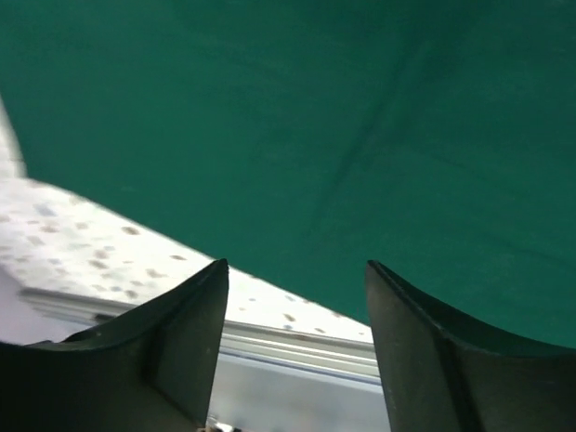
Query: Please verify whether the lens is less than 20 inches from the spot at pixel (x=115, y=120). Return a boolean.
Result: True
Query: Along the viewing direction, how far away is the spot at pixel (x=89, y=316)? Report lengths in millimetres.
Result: 658 millimetres.
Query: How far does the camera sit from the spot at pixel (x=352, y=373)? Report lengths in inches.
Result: 18.9 inches or so.
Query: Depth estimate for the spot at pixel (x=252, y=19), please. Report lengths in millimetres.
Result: Looks like 202 millimetres.
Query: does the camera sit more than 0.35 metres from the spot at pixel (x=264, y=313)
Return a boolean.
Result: True
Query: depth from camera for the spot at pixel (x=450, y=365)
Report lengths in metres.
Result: Roughly 0.064 metres from the viewpoint.
